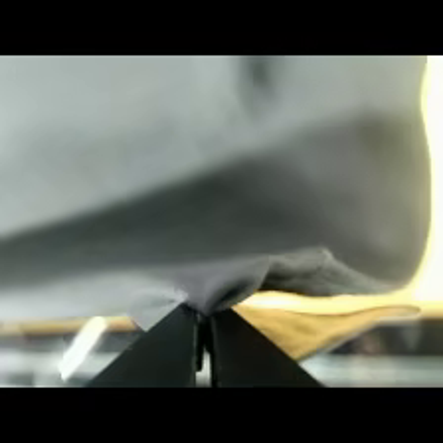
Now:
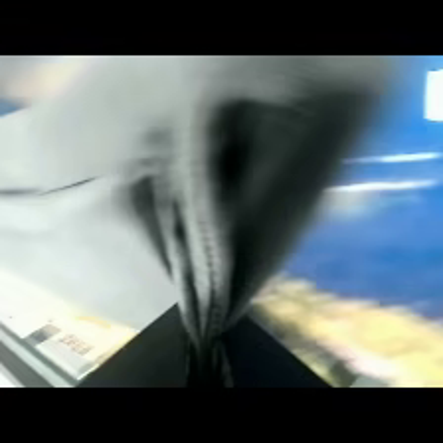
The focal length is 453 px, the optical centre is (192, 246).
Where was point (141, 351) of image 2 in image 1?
on the gripper
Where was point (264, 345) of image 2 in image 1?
on the gripper
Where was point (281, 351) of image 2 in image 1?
on the gripper
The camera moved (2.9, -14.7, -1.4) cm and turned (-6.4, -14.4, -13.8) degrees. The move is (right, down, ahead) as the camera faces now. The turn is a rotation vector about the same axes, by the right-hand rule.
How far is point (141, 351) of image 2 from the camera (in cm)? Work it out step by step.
In image 1: it moves with the camera, so can't triangulate
Depth ≈ 11.8 cm
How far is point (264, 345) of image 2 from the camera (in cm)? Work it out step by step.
In image 1: it moves with the camera, so can't triangulate
Depth ≈ 12.3 cm
